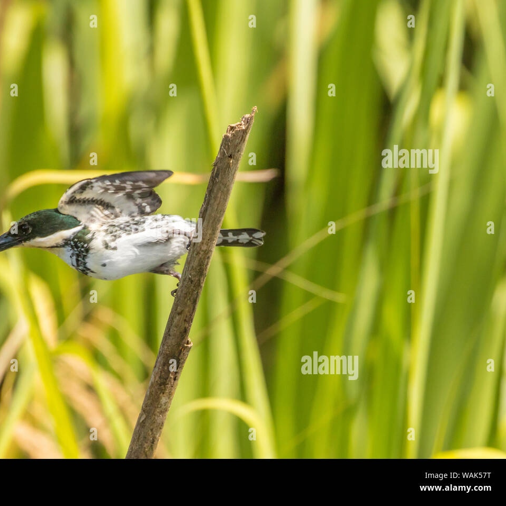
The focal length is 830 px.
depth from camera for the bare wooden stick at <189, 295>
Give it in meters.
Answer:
Roughly 0.464 meters
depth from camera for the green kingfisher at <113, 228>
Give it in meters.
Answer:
Roughly 0.575 meters
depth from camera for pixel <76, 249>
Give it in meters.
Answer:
Roughly 0.563 meters
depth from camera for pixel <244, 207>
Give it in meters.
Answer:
Roughly 0.792 meters
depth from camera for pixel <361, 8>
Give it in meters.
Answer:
Roughly 0.704 meters
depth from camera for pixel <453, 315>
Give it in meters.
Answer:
Roughly 0.755 meters
